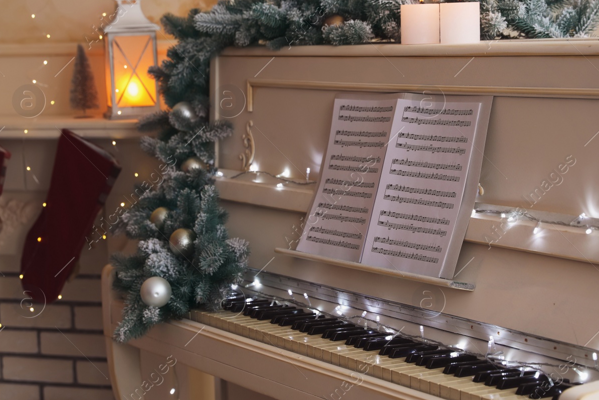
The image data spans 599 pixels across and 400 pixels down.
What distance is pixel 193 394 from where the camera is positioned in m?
2.39

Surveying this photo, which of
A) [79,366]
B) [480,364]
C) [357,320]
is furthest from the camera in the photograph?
[79,366]

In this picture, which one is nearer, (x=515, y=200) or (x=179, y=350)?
(x=515, y=200)

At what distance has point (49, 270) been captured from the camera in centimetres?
252

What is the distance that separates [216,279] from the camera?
181 centimetres

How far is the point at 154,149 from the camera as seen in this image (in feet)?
6.80

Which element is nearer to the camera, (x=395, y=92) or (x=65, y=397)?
(x=395, y=92)

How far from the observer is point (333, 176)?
1715 millimetres

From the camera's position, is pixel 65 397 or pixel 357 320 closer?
pixel 357 320

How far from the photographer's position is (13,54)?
9.32 ft

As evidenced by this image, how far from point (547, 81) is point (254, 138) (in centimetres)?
88

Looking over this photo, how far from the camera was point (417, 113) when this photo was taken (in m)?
1.56

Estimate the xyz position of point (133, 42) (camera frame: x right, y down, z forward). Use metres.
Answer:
(-0.58, -0.55, 2.50)

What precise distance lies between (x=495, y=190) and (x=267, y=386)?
2.15 feet

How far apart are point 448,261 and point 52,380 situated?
2.00 meters

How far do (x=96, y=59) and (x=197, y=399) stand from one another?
1.36 meters

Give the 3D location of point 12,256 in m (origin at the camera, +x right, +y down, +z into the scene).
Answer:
(-1.10, 0.22, 2.75)

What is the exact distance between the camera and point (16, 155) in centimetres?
260

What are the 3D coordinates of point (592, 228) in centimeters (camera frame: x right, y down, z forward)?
(54, 5, 128)

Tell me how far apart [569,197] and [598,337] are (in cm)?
27

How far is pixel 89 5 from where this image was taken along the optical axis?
278 cm

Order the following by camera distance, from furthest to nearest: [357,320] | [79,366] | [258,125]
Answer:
[79,366]
[258,125]
[357,320]

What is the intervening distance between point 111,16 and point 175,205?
3.63 feet
